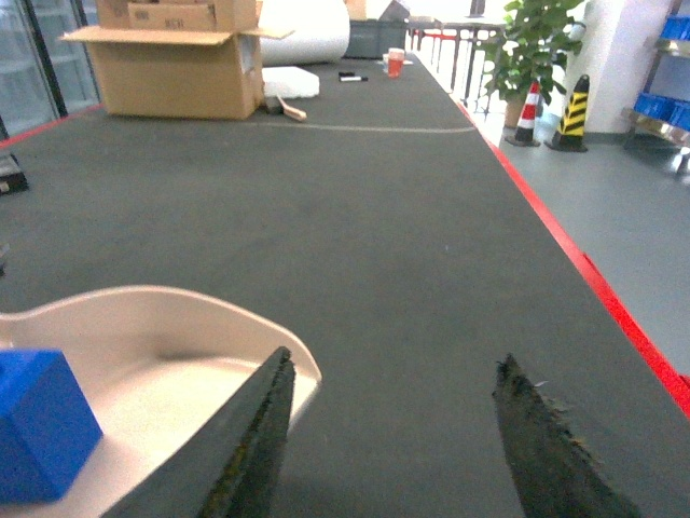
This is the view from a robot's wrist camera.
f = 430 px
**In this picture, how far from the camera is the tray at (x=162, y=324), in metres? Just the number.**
0.294

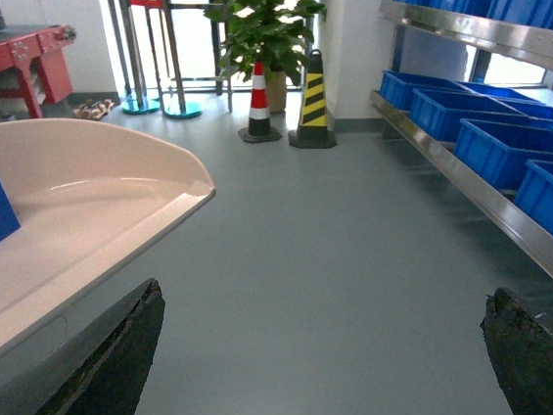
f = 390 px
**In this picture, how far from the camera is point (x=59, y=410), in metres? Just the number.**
0.063

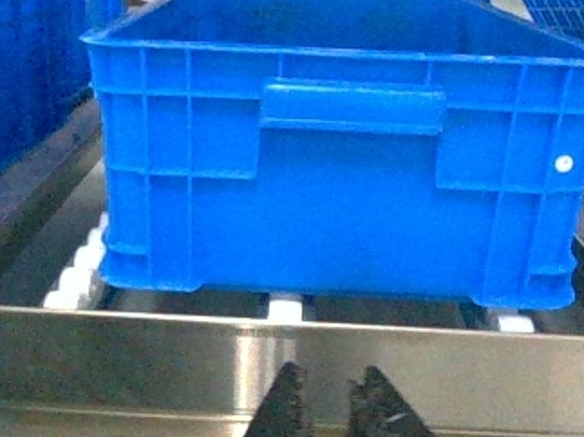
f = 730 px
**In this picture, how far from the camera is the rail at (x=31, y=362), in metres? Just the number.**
0.422

